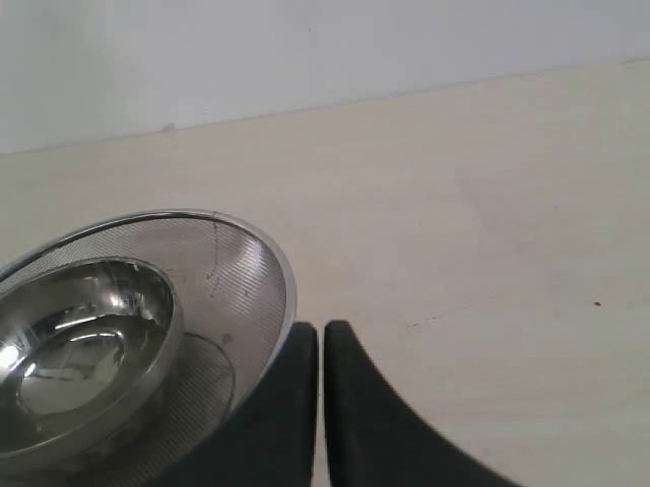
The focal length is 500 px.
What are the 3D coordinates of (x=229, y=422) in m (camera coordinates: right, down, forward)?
(-0.014, 0.030, 0.075)

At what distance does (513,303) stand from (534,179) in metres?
0.16

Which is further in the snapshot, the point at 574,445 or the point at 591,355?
the point at 591,355

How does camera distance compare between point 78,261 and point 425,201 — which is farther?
point 425,201

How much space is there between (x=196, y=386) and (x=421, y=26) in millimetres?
492

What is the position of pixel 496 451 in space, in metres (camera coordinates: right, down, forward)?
(0.090, 0.121, 0.263)

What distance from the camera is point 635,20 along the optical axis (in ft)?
2.02

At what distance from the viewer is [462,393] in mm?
294

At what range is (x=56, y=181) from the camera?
2.030 feet

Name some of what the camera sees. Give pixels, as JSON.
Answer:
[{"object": "mesh bowl", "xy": [239, 268]}]

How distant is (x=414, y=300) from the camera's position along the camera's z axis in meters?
0.36

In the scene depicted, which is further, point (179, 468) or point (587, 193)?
point (587, 193)

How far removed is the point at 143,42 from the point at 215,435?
0.64 m

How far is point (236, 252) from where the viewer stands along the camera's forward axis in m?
0.35

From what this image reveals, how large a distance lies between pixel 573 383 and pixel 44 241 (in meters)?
0.48

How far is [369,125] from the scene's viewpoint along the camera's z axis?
0.61 m

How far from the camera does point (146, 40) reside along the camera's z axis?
61.8cm

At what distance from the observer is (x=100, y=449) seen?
254 mm
